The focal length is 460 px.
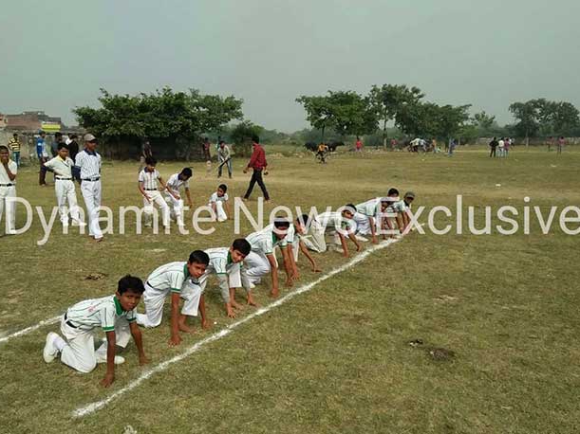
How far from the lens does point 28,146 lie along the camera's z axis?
28799 mm

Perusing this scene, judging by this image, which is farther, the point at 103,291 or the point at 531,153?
the point at 531,153

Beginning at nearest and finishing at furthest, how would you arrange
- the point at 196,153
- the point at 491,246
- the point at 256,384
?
the point at 256,384, the point at 491,246, the point at 196,153

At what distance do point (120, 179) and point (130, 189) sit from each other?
4692 mm

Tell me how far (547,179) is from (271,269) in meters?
19.0

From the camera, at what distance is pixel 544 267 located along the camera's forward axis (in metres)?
7.91

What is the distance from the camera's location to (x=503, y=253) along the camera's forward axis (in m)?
8.79

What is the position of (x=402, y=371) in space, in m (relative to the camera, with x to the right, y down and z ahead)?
(1.04, 1.44, 4.30)

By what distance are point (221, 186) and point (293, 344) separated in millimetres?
6681

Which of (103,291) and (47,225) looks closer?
(103,291)

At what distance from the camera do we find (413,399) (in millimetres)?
3873

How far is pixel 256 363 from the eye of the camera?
4.37 meters

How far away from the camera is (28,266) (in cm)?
722

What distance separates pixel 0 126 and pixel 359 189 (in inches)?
1945

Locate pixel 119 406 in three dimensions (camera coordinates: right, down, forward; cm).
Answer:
(-134, 150, 360)

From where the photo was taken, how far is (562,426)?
141 inches

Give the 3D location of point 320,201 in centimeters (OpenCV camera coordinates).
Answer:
(96, -50, 1461)

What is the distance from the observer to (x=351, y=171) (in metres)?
26.8

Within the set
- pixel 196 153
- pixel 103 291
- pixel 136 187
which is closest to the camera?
pixel 103 291

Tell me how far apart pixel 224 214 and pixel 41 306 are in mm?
5947

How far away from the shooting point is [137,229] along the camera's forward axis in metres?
10.0

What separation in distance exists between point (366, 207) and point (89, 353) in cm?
655
